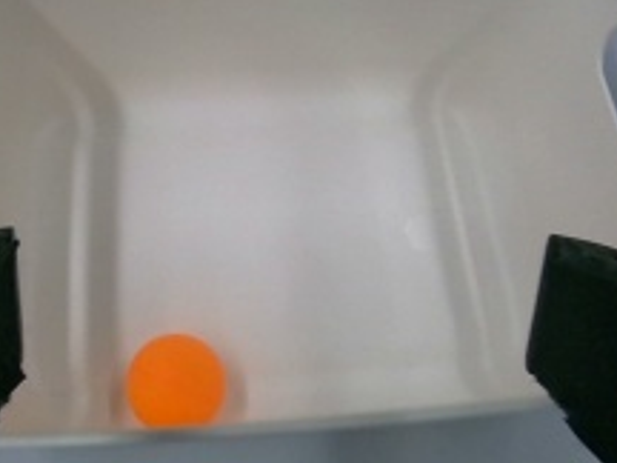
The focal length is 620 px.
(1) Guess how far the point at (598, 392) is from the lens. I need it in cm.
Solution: about 8.9 cm
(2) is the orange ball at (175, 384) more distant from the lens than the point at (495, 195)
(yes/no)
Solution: no
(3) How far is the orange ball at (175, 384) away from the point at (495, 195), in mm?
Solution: about 179 mm
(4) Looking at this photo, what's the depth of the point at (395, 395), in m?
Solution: about 0.289 m
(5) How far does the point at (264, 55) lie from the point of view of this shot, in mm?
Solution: about 305 mm
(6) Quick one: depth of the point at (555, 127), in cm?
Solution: about 28.4 cm
